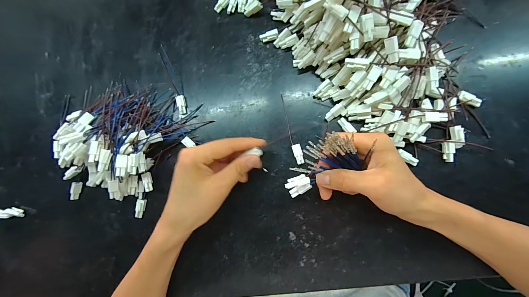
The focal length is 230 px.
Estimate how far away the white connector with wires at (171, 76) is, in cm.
31.7
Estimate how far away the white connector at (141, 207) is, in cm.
30.9
